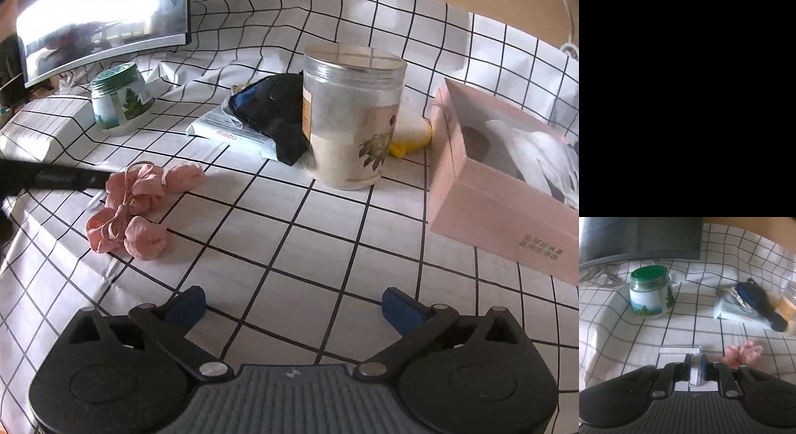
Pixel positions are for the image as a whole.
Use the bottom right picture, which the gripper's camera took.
In the depth comparison of pixel (699, 302) and the green-lidded jar at (650, 292), the closer one is the green-lidded jar at (650, 292).
In this photo, of pixel (664, 316) and pixel (646, 262), the one closer to the camera is pixel (664, 316).
Depth comparison of pixel (674, 276) and pixel (608, 370): the farther is pixel (674, 276).
Measured from the camera, pixel (646, 332) is 21.2 cm away.
Looking through the camera, pixel (616, 371) is about 15.8 cm away.
